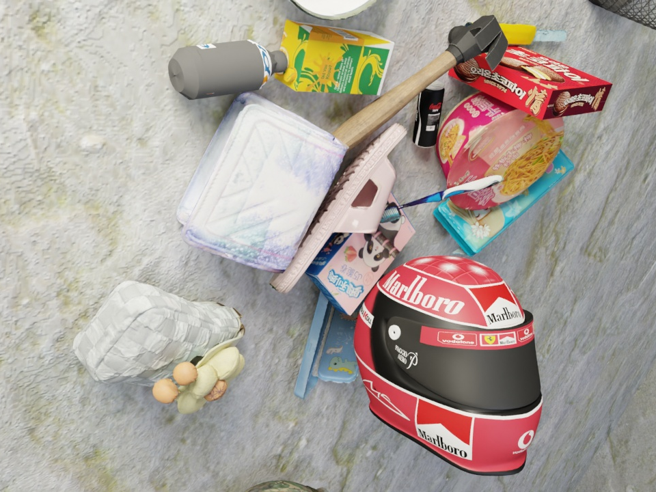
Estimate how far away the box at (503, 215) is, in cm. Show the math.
Opposite edges: (453, 239), (562, 150)
Actual span ~ 22.4 cm
Span in pixels = sqrt((562 - 453)**2 + (239 - 150)**2) = 141 px
Focal length ~ 630 px
Depth = focal length * actual span / span in pixels = 630 * 22.4 / 141 = 100.1 cm
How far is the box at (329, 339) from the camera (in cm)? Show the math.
Opposite edges: (325, 297), (299, 397)
Actual span ~ 15.1 cm
Span in pixels = sqrt((325 - 299)**2 + (397 - 297)**2) = 103 px
Depth = focal length * actual span / span in pixels = 630 * 15.1 / 103 = 92.4 cm
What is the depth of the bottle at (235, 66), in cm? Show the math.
Opposite edges: (168, 75), (288, 62)
Actual span ~ 11.0 cm
Span in pixels = sqrt((288 - 168)**2 + (75 - 62)**2) = 121 px
Depth = focal length * actual span / span in pixels = 630 * 11.0 / 121 = 57.3 cm
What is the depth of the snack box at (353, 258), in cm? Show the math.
Opposite edges: (405, 213), (335, 308)
Actual span ~ 15.3 cm
Span in pixels = sqrt((405 - 335)**2 + (308 - 213)**2) = 118 px
Depth = focal length * actual span / span in pixels = 630 * 15.3 / 118 = 81.7 cm
